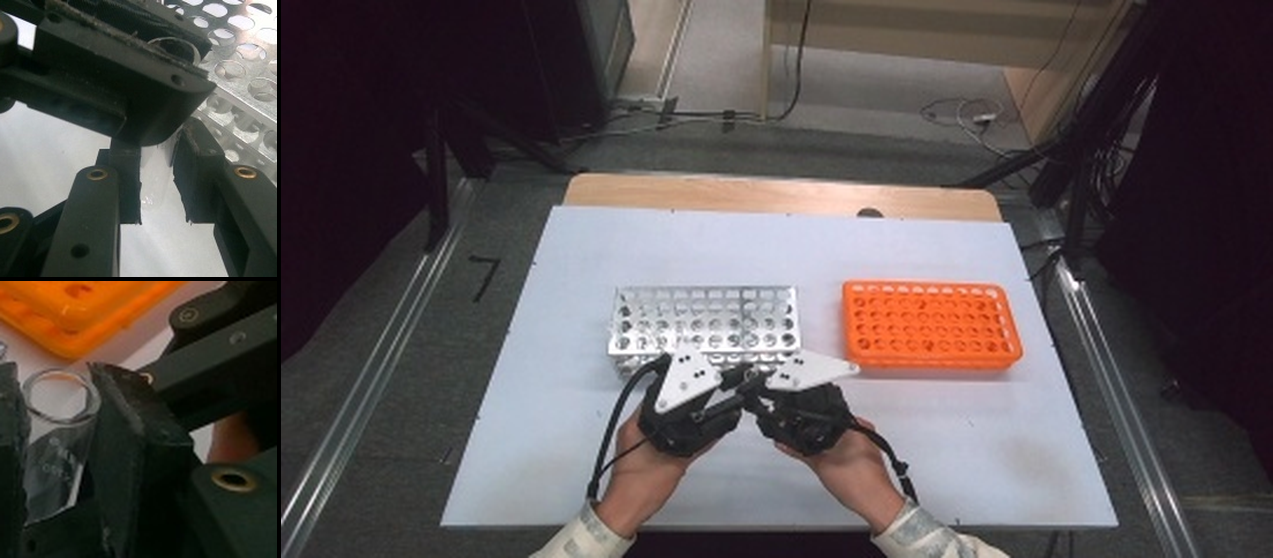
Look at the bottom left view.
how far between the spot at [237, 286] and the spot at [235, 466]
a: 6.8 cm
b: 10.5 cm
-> a
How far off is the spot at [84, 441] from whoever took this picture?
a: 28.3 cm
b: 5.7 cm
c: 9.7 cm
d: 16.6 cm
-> c
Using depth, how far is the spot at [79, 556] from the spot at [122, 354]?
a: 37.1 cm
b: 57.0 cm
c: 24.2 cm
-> c
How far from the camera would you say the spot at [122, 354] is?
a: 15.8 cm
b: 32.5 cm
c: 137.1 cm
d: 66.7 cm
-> b
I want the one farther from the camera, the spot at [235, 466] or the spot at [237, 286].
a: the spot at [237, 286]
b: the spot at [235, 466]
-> a
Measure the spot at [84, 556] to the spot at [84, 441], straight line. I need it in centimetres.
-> 2.2 cm
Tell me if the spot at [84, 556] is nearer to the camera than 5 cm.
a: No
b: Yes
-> a
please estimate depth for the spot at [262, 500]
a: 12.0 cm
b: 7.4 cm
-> b
